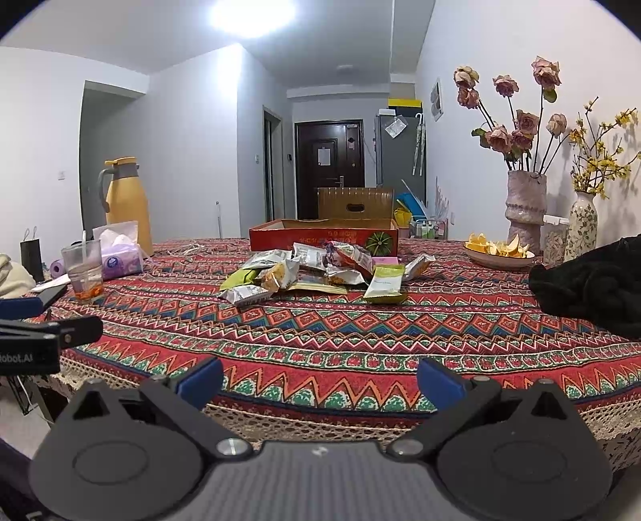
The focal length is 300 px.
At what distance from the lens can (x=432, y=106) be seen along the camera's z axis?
87.96 inches

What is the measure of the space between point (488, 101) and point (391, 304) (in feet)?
4.357

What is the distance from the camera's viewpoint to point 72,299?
43.0 cm

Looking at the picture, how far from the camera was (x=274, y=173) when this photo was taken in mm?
4107

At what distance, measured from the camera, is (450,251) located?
0.714 m

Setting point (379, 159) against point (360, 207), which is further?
point (379, 159)

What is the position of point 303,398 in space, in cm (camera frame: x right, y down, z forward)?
(-1.4, 8.3, 21.7)

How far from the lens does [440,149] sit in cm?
221.5

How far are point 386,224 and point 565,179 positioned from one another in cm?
56.1

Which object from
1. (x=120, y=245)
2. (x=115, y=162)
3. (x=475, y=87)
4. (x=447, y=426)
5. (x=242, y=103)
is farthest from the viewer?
(x=242, y=103)

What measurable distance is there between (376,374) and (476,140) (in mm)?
1616

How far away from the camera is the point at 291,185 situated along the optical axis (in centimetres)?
482.1

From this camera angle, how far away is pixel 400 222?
284.4cm

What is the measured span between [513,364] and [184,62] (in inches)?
158.74

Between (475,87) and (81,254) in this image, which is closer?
(81,254)

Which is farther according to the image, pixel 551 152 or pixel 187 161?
pixel 187 161

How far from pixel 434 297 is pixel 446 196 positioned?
203.8 centimetres

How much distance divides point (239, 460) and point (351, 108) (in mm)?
5300

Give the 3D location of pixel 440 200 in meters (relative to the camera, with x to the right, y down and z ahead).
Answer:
(1.023, -0.773, 2.364)

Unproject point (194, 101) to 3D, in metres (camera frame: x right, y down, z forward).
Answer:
(-1.445, -2.127, 2.660)

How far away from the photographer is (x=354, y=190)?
1.487m

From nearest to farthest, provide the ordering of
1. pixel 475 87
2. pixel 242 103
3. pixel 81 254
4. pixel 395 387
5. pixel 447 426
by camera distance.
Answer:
pixel 447 426 < pixel 395 387 < pixel 81 254 < pixel 475 87 < pixel 242 103

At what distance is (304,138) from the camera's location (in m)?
4.646
